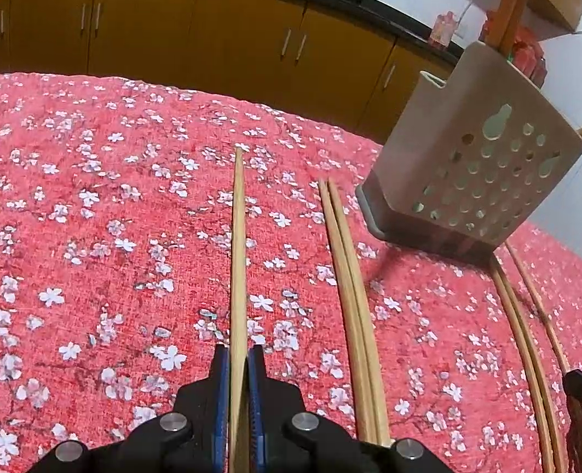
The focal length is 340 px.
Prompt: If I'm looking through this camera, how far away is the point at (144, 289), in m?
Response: 0.132 m

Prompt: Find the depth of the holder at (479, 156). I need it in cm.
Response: 18.0 cm

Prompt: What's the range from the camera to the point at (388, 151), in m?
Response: 0.221 m

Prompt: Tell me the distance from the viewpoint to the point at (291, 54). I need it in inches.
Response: 45.1 in

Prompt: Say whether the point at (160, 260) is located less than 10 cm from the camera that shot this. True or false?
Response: false

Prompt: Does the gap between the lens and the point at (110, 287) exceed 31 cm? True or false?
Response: false

